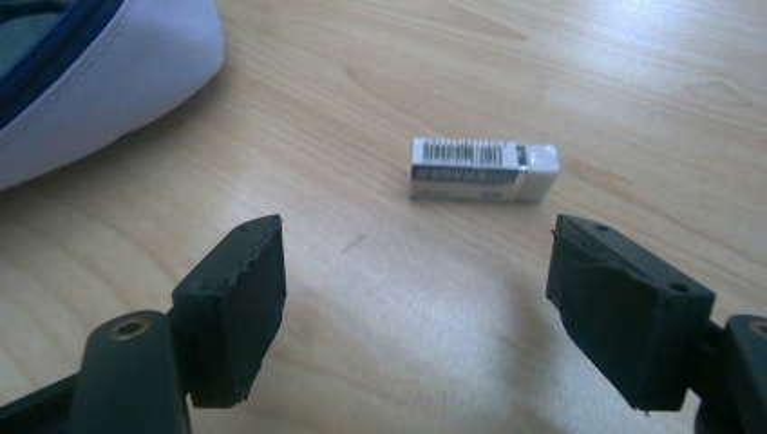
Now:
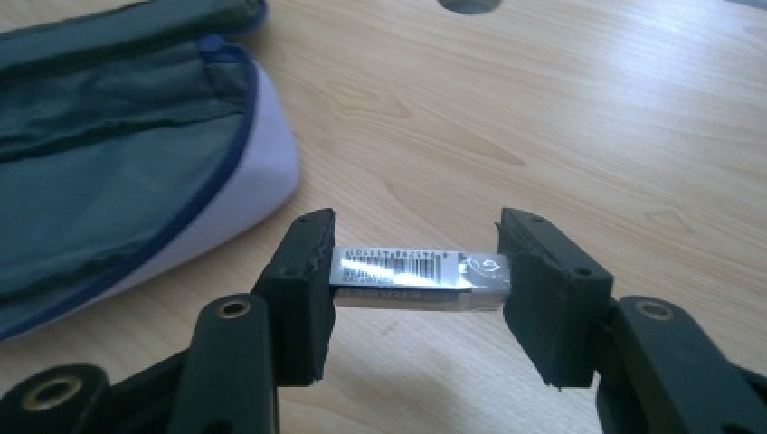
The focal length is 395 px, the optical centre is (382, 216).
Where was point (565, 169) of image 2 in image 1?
[578, 41]
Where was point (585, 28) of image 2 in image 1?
out of view
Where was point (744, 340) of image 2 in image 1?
out of view
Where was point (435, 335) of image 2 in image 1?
[416, 249]
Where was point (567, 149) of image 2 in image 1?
[578, 18]
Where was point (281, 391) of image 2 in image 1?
hidden
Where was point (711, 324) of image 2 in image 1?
out of view
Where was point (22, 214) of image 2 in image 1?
out of view
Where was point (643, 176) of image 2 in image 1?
[679, 44]
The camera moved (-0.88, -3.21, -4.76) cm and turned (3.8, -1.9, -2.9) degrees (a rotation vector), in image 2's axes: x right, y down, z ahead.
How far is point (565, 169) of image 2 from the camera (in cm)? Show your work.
In image 1: (578, 41)
Lens distortion: small
Without the rotation = (578, 41) rotated by (-3.8, 1.9, 2.9) degrees = (597, 79)
Disparity in y = 79 - 169 = -90 px
Pixels from centre = 79 - 216 = -137 px
Depth = (focal length * move down - pixels from centre * move ahead) / disparity = (395 * (-3.21) - (-137) * (-4.76)) / (-90) = (-1267.95 - 652.12) / (-90) = -1920.07 / (-90) = 21.3 cm
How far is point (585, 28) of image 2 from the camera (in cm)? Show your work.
In image 1: out of view, so can't triangulate
Depth by eye ≈ 27.2 cm
